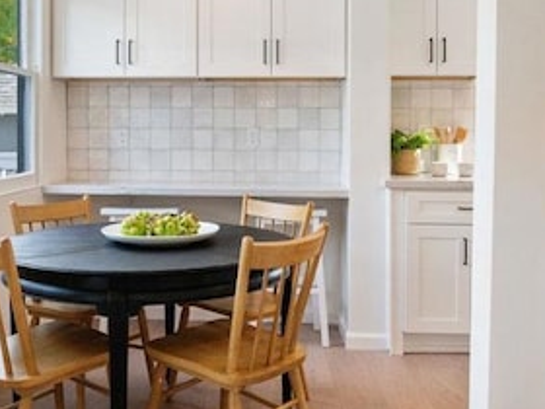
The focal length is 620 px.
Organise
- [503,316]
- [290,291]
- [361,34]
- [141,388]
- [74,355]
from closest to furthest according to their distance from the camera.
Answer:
[503,316]
[74,355]
[290,291]
[141,388]
[361,34]

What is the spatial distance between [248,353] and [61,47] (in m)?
2.47

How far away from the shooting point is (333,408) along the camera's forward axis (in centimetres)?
286

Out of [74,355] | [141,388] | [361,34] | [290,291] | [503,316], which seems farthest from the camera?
[361,34]

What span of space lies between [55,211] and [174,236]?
962 millimetres

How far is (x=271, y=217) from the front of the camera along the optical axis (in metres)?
2.98

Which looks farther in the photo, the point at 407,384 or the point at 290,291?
the point at 407,384

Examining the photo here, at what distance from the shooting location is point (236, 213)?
401cm

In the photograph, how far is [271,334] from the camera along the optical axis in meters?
2.19

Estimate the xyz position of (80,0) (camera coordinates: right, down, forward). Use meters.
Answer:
(-1.18, -1.25, 3.64)

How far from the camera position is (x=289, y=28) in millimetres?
3634

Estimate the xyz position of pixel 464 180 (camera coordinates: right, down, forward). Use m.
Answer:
(1.05, -0.15, 3.52)

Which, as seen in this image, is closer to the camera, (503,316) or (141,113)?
(503,316)

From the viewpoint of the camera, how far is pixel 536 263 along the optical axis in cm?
157

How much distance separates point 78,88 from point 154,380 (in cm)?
242

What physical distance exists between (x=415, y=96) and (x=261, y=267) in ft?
8.06

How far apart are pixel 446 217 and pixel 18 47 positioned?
2572 millimetres

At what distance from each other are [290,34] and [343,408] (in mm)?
2068

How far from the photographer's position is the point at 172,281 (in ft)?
6.42

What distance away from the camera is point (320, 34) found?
3.63 m

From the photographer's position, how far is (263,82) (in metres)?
3.97

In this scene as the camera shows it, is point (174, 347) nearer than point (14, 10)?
Yes

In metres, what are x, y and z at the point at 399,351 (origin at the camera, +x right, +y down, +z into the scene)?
(0.69, 0.79, 3.56)
